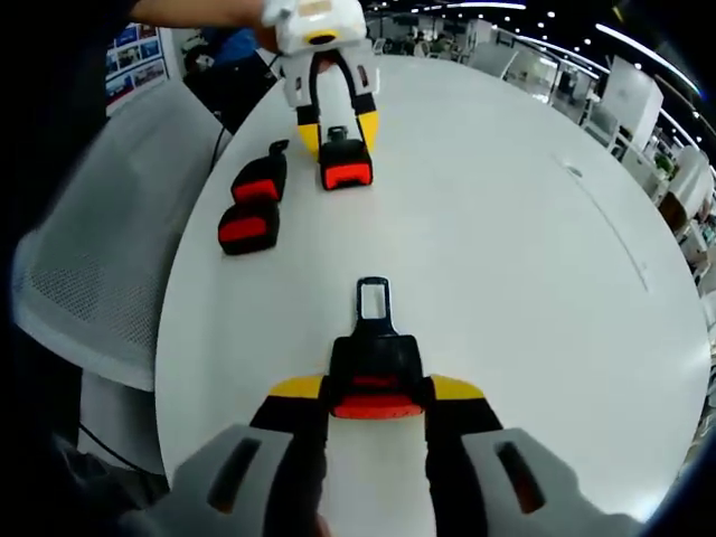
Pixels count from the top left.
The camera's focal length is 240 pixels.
**Question:** Depth-wise, how much farther is pixel 379,182 than pixel 480,280? Tell me briefly.
**Answer:** Just about 6.2 cm.

**Question:** the depth at pixel 468,196? Answer in a sentence.
**Answer:** Pixel 468,196 sits about 22.1 cm away.

**Question:** Of pixel 292,219 and pixel 273,364, which is a longer way from the camera? Tell me briefly.
**Answer:** Pixel 292,219.

**Question:** If you stretched a string from pixel 443,90 straight to pixel 379,182, how long would it be? Answer in a sentence.
**Answer:** It's about 51.8 cm.

**Question:** Say whether pixel 443,90 is located less than 30 cm from the camera that shot this. (Y/N)
**Answer:** N

**Question:** What's the distance from my viewpoint to pixel 385,449? Answer in a sentence.
**Answer:** It's 11.1 cm away.

**Question:** Kindly provide the distance between pixel 480,280 and pixel 385,449. Tell me briefly.
**Answer:** ~13.8 cm

**Question:** How far does pixel 468,196 sit from pixel 273,364? Answer in a sentence.
**Answer:** That's roughly 23.2 cm.

